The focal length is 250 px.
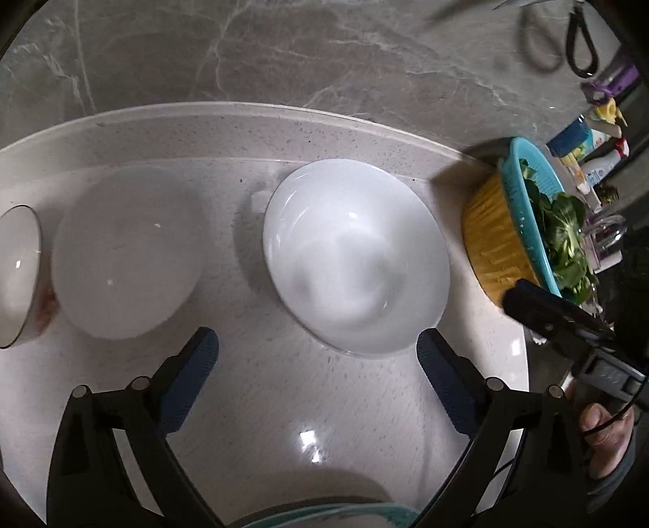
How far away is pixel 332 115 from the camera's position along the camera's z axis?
0.197 meters

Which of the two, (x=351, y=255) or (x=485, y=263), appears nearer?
(x=351, y=255)

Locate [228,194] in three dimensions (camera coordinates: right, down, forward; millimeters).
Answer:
(-75, -56, 197)

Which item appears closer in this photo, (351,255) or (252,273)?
(252,273)

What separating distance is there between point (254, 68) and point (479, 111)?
0.230 meters

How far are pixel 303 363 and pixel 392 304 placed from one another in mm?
95

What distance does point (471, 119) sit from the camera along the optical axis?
207 millimetres

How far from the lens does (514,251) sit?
0.760ft

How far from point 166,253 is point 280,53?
172mm

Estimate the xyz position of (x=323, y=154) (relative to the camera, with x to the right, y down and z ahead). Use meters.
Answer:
(0.007, -0.107, 0.237)

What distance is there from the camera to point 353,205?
22.9 centimetres

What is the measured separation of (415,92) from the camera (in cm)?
17.9

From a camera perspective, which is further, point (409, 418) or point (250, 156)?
point (250, 156)

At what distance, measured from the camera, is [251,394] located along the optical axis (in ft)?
0.493

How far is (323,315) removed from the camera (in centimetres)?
18.9

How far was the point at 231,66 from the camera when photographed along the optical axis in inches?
5.41

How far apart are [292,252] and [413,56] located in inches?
7.69
